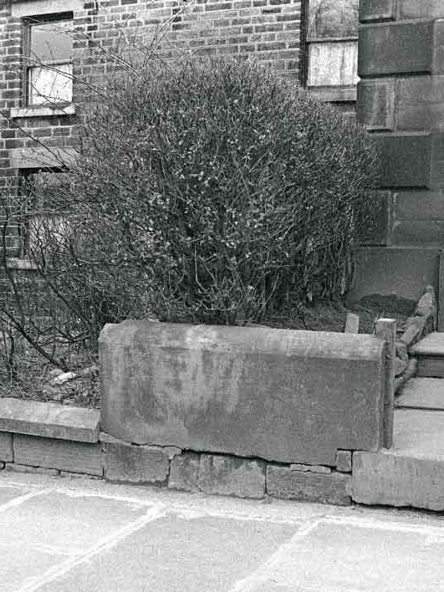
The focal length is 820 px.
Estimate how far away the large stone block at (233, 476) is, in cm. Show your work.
Edge pixels: (201, 470), (265, 476)
Physical size ≈ 34.3 cm
Size in pixels = √((265 − 201)² + (476 − 470)²) = 64 px
Depth = focal length × physical size ÷ size in pixels = 820 × 34.3 ÷ 64 = 439.5 cm
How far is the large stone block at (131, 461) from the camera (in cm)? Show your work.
Edge pixels: (102, 460), (169, 467)
Physical size ≈ 37.6 cm
Size in pixels = √((169 − 102)² + (467 − 460)²) = 67 px
Depth = focal length × physical size ÷ size in pixels = 820 × 37.6 ÷ 67 = 460.2 cm
